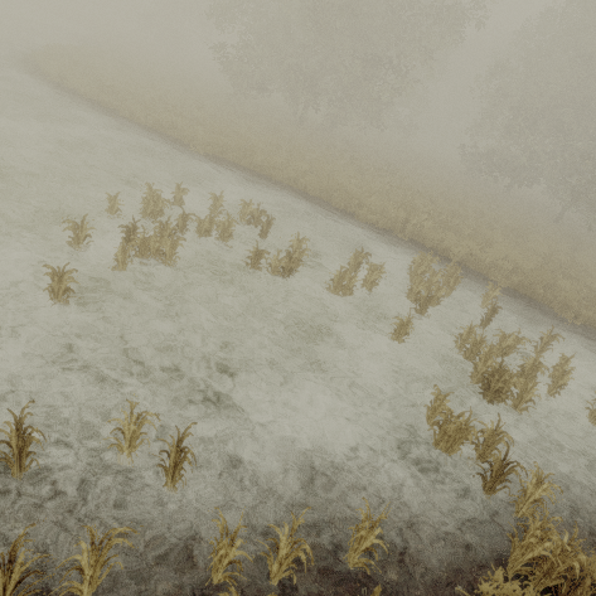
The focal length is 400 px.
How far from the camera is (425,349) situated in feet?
26.4

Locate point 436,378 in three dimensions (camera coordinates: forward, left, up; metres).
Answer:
(7.28, -2.47, -1.42)

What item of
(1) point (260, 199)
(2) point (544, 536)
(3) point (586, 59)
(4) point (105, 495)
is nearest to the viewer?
(4) point (105, 495)

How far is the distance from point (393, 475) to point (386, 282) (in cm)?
579

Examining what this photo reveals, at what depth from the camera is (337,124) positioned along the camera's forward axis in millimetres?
27011

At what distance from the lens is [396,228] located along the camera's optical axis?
13.5 m

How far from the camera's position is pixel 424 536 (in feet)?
14.5

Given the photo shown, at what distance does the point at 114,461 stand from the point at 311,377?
296cm

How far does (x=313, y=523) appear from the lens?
13.6ft

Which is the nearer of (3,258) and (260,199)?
(3,258)

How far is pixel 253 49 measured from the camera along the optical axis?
78.5 ft

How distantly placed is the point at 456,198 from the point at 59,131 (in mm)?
17322

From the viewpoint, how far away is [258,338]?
6649mm

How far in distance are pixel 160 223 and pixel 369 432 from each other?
519cm

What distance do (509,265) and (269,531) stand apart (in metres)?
12.1

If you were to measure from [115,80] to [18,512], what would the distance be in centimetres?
2141

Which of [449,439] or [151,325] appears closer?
[449,439]

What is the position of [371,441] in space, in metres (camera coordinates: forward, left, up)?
(5.41, -0.96, -1.87)

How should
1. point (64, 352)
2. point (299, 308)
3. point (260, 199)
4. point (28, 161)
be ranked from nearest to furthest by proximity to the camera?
1. point (64, 352)
2. point (299, 308)
3. point (28, 161)
4. point (260, 199)

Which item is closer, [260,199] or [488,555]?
[488,555]

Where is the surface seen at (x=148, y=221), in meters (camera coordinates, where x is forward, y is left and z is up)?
(8.54, 3.20, 1.66)

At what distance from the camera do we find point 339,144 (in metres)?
24.0

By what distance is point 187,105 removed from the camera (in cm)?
1944
